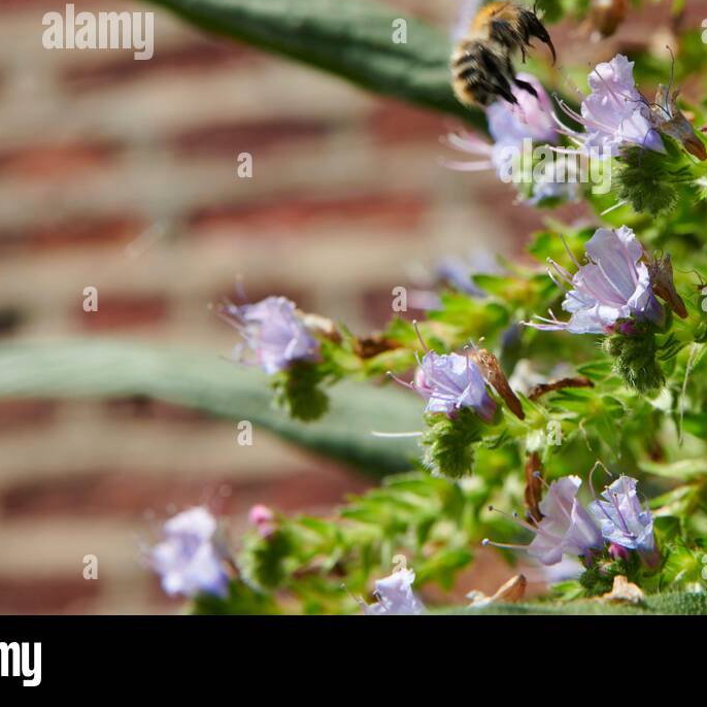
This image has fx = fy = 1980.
Looking at this photo, what's the depth of the purple flower at pixel (607, 287), in mm?
Answer:
276 mm
